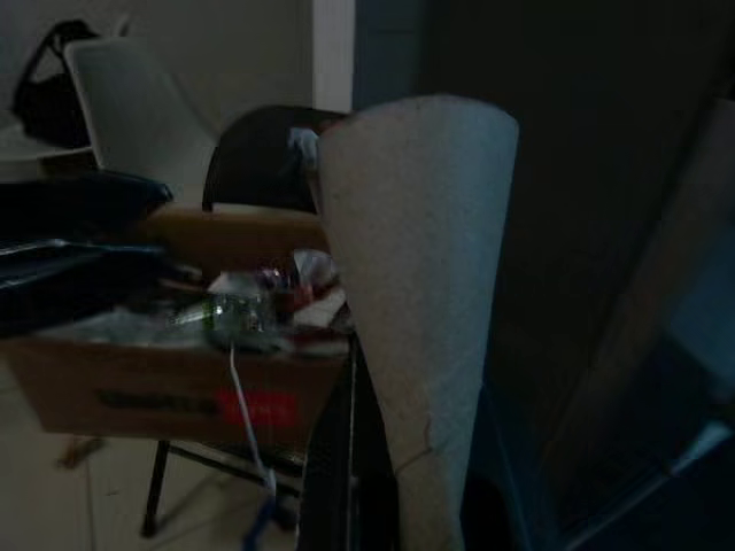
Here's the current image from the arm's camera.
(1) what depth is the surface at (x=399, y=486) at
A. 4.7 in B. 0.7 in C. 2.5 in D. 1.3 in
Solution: C
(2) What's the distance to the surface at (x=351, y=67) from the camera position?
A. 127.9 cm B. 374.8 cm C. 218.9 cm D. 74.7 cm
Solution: D
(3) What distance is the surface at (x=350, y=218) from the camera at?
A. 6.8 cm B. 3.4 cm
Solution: A
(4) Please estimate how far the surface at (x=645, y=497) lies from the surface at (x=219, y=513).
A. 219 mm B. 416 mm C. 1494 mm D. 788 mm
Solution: D
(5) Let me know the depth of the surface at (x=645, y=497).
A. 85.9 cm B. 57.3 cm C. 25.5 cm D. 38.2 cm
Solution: A
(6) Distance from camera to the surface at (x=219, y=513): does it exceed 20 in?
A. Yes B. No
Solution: A
